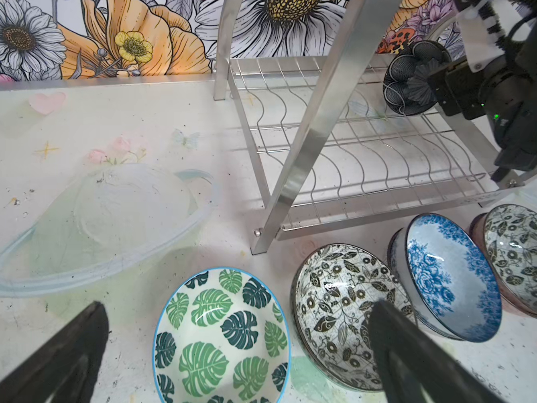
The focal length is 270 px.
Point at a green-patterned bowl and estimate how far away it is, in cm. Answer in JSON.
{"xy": [222, 341], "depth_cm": 28.0}
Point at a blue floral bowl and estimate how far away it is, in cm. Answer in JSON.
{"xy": [441, 268], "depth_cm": 32.7}
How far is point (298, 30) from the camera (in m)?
0.519
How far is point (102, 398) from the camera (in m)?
0.252
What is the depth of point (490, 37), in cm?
28.4
